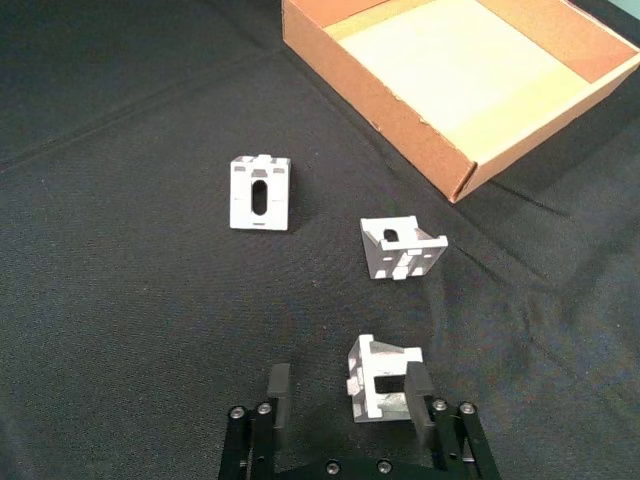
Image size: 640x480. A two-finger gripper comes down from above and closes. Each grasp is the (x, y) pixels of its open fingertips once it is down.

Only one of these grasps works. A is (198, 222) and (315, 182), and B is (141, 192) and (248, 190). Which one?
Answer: A

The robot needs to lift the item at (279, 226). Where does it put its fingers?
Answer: [[216, 199], [306, 203]]

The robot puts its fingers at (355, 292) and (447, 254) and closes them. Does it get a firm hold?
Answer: Yes

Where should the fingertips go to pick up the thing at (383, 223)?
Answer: [[340, 251], [453, 259]]

